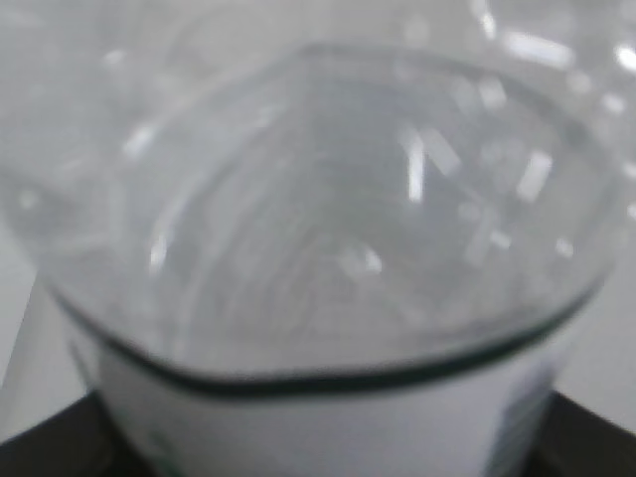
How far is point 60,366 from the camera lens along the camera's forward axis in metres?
0.39

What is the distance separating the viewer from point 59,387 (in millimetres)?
382

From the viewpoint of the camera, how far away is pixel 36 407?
366 millimetres

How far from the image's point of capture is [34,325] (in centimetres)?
37.9
